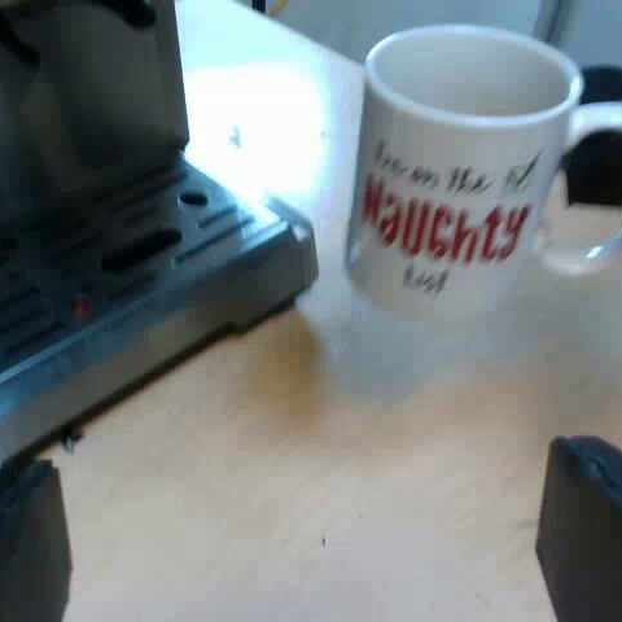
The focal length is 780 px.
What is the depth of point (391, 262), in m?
0.326
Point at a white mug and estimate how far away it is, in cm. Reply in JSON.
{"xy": [456, 182], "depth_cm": 28.5}
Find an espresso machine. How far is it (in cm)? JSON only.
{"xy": [48, 91], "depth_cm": 44.6}
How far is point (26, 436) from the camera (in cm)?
39.0
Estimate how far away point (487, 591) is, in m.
0.387
